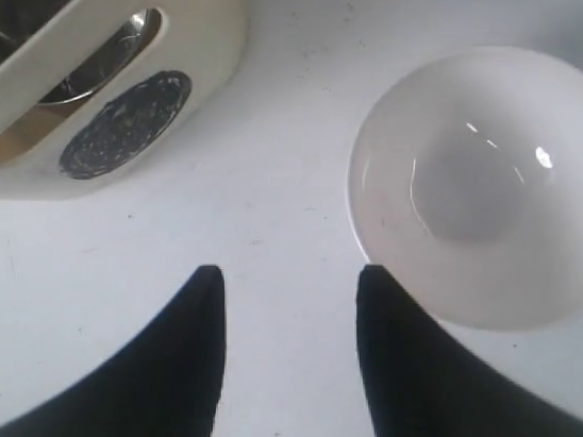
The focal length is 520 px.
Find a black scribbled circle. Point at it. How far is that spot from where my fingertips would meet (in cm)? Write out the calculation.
Where the fingertips would meet: at (291, 302), depth ≈ 12.0 cm
Black scribbled circle: at (132, 120), depth ≈ 22.0 cm
Ahead = object depth − fingertip depth = 22.0 − 12.0 = 10.0 cm
Right of the fingertips ≈ -6.5 cm
Down from the fingertips ≈ -5.0 cm
Total distance = √(ahead² + right² + down²) = √(10.0² + (-6.5)² + (-5.0)²) = 12.9 cm
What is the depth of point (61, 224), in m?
0.288
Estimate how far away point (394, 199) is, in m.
0.265
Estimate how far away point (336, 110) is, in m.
0.277
